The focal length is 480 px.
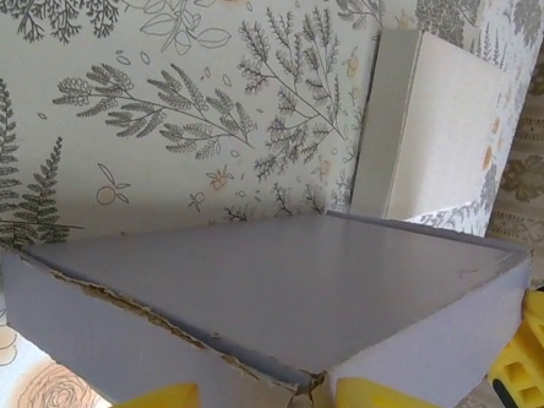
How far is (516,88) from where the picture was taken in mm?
615

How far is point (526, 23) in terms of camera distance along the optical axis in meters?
0.579

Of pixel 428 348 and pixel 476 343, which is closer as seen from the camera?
pixel 428 348

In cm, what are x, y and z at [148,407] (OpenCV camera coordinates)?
(-2.1, 3.4, 7.8)

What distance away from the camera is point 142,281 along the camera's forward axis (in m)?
0.142

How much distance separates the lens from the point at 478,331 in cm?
17.1

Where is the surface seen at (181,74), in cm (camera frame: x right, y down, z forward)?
(-4.0, -5.7, 21.2)

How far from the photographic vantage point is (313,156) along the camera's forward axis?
30.4 centimetres

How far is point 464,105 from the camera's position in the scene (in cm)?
39.4

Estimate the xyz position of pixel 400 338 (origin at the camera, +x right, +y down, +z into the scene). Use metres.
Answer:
(0.031, 0.033, 0.115)

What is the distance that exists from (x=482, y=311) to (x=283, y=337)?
0.096 m

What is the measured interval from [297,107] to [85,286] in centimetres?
17.9

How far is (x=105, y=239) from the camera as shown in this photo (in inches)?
7.68

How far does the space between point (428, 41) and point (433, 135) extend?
7.2 centimetres

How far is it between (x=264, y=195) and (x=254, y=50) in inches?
3.10

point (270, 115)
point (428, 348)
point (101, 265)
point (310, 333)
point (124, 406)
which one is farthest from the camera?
point (270, 115)

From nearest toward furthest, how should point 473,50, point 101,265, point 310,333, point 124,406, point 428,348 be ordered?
1. point 124,406
2. point 310,333
3. point 428,348
4. point 101,265
5. point 473,50

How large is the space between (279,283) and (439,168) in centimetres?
27.8

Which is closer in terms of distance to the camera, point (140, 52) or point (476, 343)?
point (476, 343)

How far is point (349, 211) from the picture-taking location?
352mm

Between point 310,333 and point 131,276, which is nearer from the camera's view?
point 310,333

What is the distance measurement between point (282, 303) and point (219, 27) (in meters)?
0.145

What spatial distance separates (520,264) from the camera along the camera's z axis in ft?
0.692
